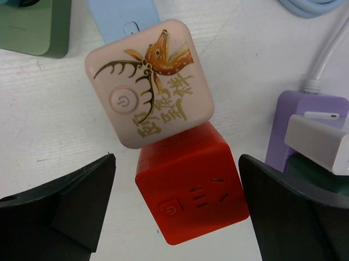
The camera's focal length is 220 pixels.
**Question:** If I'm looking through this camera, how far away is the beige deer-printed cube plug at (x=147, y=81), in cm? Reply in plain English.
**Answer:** Looking through the camera, the beige deer-printed cube plug at (x=147, y=81) is about 10.8 cm away.

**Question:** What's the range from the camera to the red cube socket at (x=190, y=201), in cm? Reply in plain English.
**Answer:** The camera is separated from the red cube socket at (x=190, y=201) by 13.2 cm.

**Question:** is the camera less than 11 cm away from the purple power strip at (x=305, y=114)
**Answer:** No

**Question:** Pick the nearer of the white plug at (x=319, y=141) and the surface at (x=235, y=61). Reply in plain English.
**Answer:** Checking the white plug at (x=319, y=141) against the surface at (x=235, y=61), the one with less depth is the white plug at (x=319, y=141).

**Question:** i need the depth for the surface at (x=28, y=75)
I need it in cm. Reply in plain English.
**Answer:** In this image, the depth of the surface at (x=28, y=75) is roughly 18.0 cm.

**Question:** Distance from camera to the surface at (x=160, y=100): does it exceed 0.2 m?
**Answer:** No

